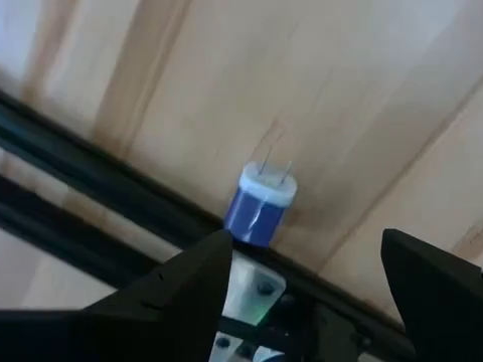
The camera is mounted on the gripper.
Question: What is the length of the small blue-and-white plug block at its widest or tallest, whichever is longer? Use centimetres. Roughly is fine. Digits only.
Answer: 4

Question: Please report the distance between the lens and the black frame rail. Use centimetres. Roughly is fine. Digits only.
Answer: 18

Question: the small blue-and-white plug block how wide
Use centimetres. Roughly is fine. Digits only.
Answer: 3

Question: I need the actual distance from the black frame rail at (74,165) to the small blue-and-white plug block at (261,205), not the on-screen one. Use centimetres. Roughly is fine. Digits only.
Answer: 11

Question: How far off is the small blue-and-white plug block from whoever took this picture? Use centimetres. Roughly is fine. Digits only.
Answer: 17

